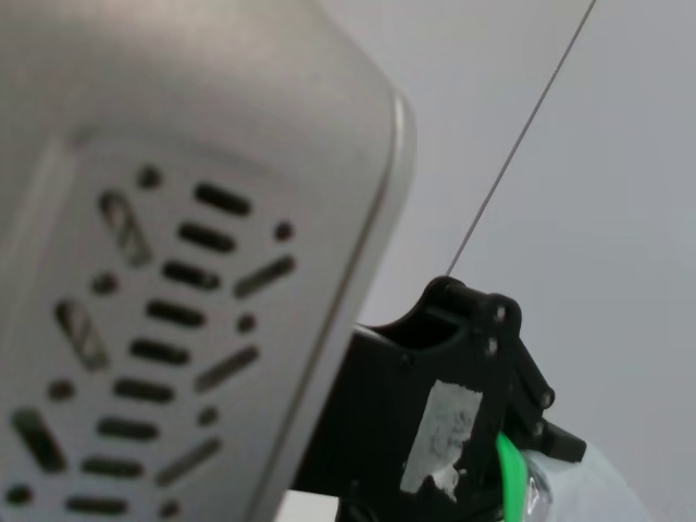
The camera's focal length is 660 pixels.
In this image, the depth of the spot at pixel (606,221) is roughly 18 in.
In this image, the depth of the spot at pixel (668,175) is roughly 17 in.
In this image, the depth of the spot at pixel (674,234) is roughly 17 in.
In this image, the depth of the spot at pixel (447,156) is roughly 20 in.
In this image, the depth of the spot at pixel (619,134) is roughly 18 in.
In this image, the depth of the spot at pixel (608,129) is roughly 18 in.
